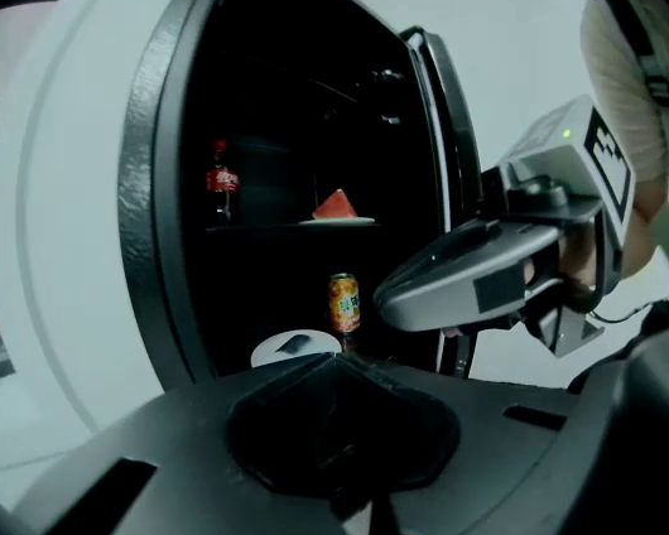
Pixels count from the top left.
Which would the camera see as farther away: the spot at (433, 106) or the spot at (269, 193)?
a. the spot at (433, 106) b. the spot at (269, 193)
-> b
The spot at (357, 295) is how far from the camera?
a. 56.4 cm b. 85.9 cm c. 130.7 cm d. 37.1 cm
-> d
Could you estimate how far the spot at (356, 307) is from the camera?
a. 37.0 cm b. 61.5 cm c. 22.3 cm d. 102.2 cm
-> a
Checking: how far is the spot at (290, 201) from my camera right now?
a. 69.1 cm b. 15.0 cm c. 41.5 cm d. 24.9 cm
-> c
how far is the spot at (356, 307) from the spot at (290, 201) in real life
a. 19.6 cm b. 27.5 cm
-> b
